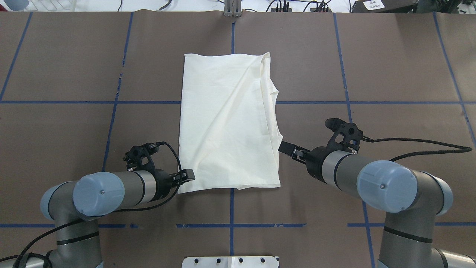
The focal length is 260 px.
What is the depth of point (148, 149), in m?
0.622
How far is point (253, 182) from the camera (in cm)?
78.1
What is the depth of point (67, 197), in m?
0.498
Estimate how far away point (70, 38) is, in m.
0.981
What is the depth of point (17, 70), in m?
0.933
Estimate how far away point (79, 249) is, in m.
0.495
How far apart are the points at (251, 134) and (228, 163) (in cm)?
12.7
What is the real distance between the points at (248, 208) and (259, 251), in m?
0.121
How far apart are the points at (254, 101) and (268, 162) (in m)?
0.221
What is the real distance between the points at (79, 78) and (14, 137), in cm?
27.7
